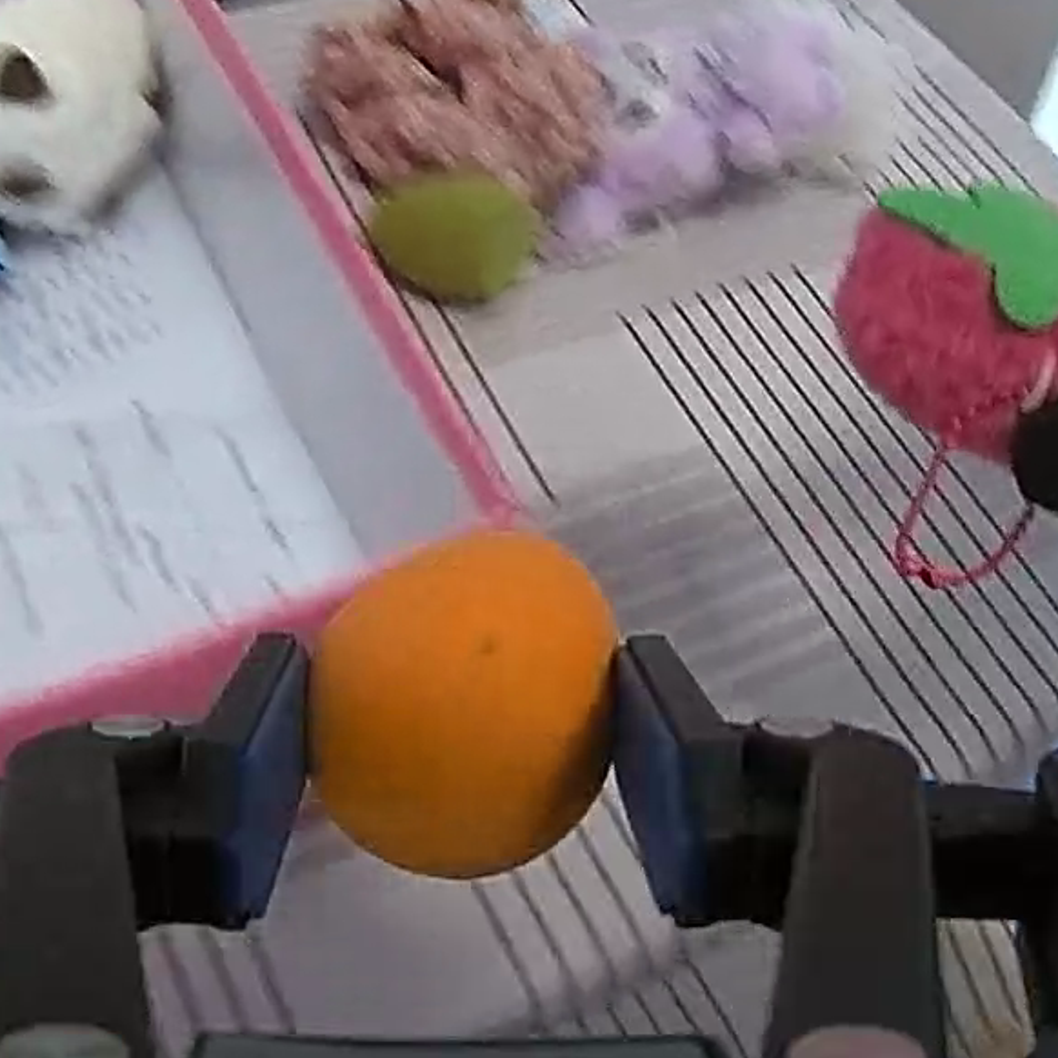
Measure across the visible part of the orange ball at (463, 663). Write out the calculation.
Actual span ≈ 4.0 cm
Edge pixels: (447, 877), (473, 535)
Apparent span = √((473 - 447)² + (877 - 535)²) = 343 px
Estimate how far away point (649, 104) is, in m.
0.455
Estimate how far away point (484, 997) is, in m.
0.296
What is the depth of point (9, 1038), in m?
0.060
